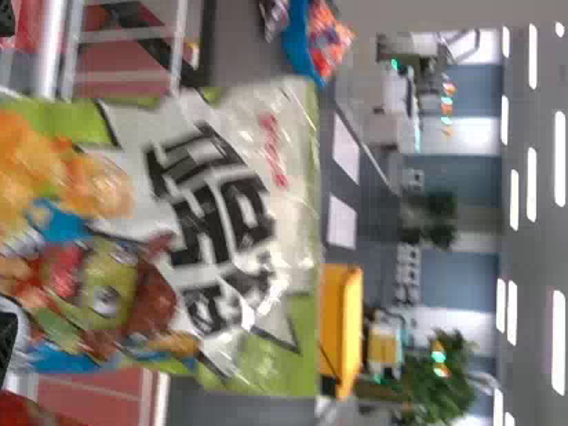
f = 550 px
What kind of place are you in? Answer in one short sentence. You are in a large indoor room, like an office or lab, with strip lights on the ceiling.
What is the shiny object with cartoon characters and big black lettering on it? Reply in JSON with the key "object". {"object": "snack bag"}
Give me the direct distance from the surface at (x=310, y=26) to the surface at (x=138, y=281). ~133.3 centimeters
Give the depth of the surface at (x=313, y=115) relative to the camera. ~30.8 centimeters
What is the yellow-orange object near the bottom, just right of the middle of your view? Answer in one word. Box
How far does the camera sit from the green bag at (x=116, y=232)? ~24.7 centimeters
How far is the surface at (x=247, y=203) to the green bag at (x=116, y=232)? ~6.5 centimeters
